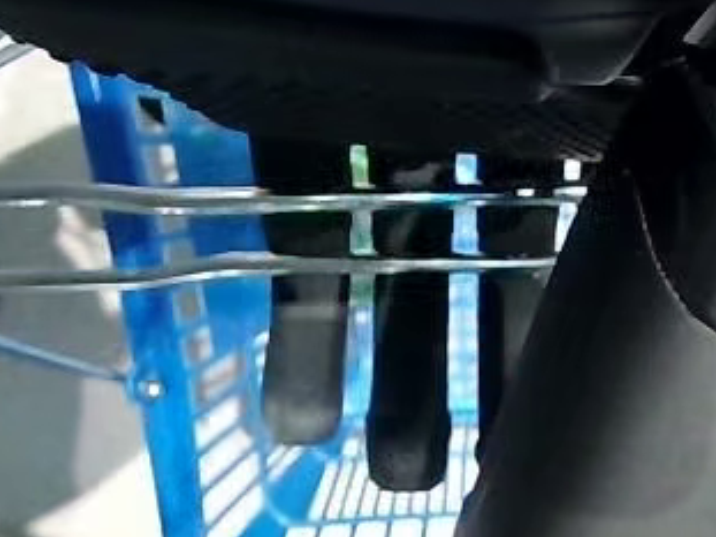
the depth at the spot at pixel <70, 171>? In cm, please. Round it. I'd estimate 64 centimeters.
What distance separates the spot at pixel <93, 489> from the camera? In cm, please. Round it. Approximately 69 centimeters.
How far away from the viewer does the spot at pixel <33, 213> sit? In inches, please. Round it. Maybe 25 inches.
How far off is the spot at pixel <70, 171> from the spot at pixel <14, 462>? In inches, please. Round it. About 10 inches.
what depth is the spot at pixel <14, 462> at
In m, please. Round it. Its depth is about 0.68 meters.
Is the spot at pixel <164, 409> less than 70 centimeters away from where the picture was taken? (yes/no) yes
